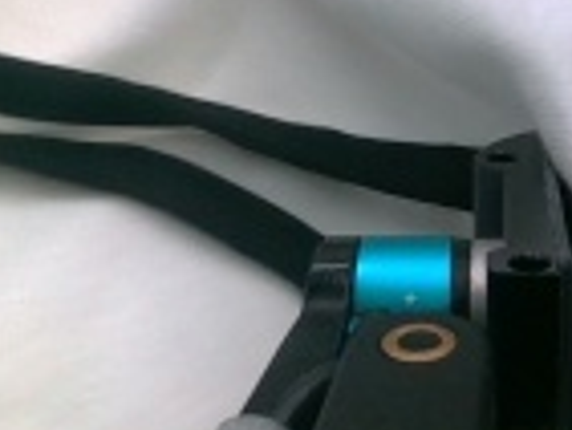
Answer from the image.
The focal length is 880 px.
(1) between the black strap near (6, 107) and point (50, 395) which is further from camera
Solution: That's the black strap near (6, 107).
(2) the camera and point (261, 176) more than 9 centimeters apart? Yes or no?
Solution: yes
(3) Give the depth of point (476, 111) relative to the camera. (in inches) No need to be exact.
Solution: It's about 5 inches away.
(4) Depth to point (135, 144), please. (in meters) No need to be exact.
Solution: About 0.15 meters from the camera.
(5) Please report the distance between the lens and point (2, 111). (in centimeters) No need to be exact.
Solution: Depth: 16 centimeters.
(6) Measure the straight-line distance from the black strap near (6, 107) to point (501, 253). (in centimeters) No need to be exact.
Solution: Roughly 10 centimeters.
